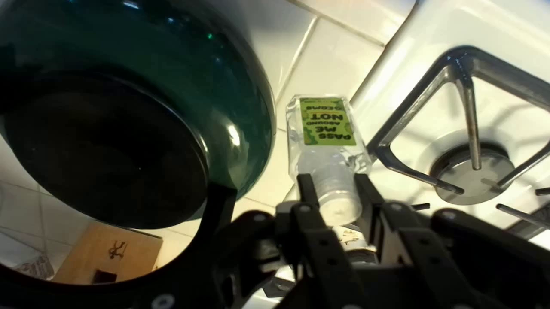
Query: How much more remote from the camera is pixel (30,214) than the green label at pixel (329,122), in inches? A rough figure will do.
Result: 11in
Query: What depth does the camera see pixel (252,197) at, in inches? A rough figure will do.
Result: 16in
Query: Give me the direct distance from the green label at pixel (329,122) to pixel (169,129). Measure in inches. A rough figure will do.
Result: 4in
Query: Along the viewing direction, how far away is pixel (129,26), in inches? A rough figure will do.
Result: 8in
